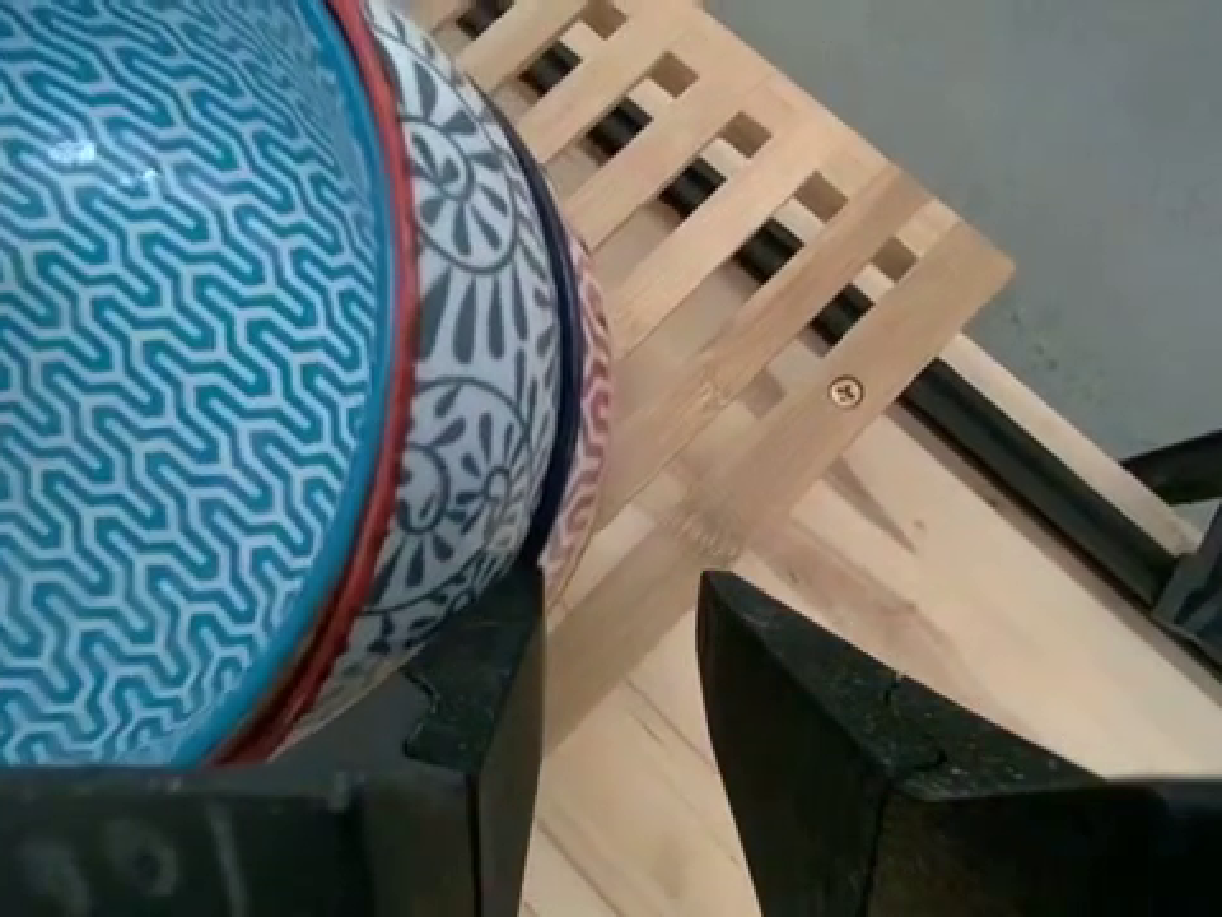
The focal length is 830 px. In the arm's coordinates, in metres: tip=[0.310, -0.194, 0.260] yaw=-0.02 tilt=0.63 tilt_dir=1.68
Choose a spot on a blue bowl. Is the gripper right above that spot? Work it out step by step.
Blue bowl: pixel (59, 278)
Going straight down, the gripper lands at: (632, 638)
Error right in the image ≈ -0.080 m
Error up in the image ≈ 0.044 m
Image right, in the arm's axes = (cos(yaw), sin(yaw)) = (cos(-0.02), sin(-0.02)) = (1.000, -0.020)
Image up, in the arm's axes = (-sin(yaw), cos(yaw)) = (0.020, 1.000)
Move = error right × image right + error up × image up = -0.080 × (1.000, -0.020) + 0.044 × (0.020, 1.000) = (-0.079, 0.046) m
New position = tip + move = (0.310, -0.194) + (-0.079, 0.046) = (0.231, -0.148) m
Distance to move = √((-0.079)² + 0.046²) = 0.091 m
Lined up (within 0.02 m)? 0.091 ≥ 0.02, so no
